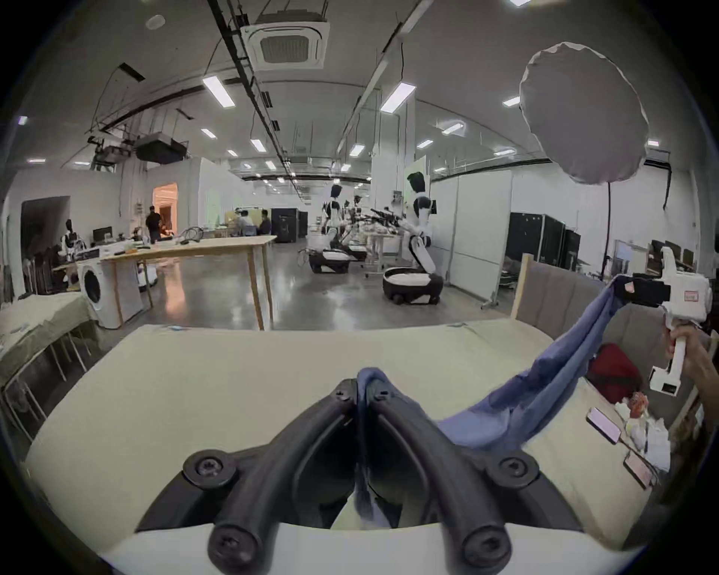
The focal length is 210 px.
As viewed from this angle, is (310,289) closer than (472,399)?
No

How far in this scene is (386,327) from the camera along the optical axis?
1940 millimetres

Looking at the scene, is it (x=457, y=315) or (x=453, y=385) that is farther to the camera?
(x=457, y=315)

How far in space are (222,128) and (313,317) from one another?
8.242 metres

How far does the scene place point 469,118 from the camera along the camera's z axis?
5186mm

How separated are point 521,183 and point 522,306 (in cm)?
714.7

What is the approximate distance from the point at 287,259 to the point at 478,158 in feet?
27.792

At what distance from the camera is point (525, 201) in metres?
5.198

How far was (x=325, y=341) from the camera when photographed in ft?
2.547

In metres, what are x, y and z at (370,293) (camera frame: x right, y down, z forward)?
(0.136, 0.072, 2.786)

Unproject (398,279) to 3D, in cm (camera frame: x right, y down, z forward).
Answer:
(43.6, -9.9, 238.7)

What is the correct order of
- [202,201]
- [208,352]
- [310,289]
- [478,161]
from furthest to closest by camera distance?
[478,161] → [202,201] → [310,289] → [208,352]

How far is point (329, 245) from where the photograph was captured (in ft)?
11.964

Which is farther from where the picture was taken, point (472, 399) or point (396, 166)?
point (396, 166)

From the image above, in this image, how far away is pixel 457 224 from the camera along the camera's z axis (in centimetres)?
299.7

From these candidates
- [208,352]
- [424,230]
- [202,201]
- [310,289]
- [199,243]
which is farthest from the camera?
[202,201]

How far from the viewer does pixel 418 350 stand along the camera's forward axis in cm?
73.4

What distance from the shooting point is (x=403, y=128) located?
481.8 centimetres

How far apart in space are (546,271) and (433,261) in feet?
9.655

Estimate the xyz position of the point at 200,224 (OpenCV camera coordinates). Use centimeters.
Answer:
(-480.8, -194.4, 509.6)

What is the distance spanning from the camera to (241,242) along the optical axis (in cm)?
147.4

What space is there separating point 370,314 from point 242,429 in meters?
1.864

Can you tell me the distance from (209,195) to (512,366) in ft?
25.584
